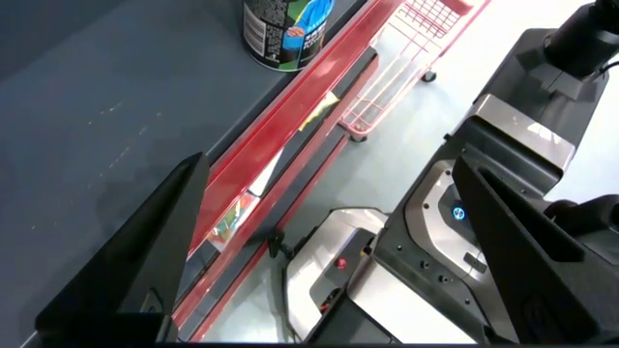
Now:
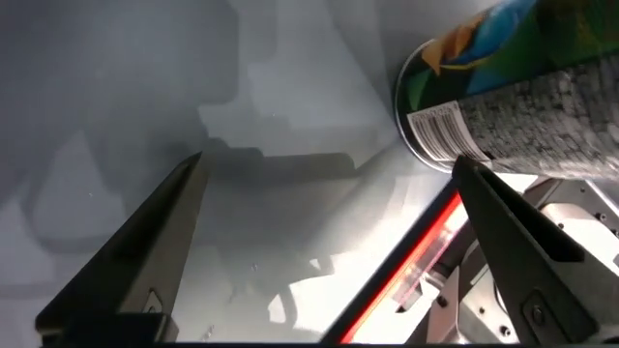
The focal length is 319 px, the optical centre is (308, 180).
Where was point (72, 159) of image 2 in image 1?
[53, 52]
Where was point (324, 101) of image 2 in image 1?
[206, 29]
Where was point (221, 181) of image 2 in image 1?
[142, 66]
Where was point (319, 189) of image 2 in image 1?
[204, 72]
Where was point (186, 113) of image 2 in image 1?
[123, 32]
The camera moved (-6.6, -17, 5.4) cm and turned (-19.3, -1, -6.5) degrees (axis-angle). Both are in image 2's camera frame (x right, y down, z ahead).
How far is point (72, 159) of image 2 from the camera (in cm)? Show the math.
Match in image 1: (53, 52)
Lens distortion: small
With the camera's turn undone = (53, 52) rotated by (19.3, 1, 6.5) degrees = (26, -134)
Parallax in y = -134 - 159 = -293 px
Pixels from centre = -134 - 180 = -314 px
Depth = (focal length * move down - pixels from centre * move ahead) / parallax = (319 * (-17) - (-314) * 5.4) / (-293) = (-5423 - (-1695.6)) / (-293) = -3727.4 / (-293) = 12.7 cm
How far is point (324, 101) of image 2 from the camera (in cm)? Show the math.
Match in image 1: (206, 29)
Lens distortion: small
With the camera's turn undone = (206, 29) rotated by (19.3, 1, 6.5) degrees = (215, -148)
Parallax in y = -148 - 101 = -249 px
Pixels from centre = -148 - 180 = -328 px
Depth = (focal length * move down - pixels from centre * move ahead) / parallax = (319 * (-17) - (-328) * 5.4) / (-249) = (-5423 - (-1771.2)) / (-249) = -3651.8 / (-249) = 14.7 cm
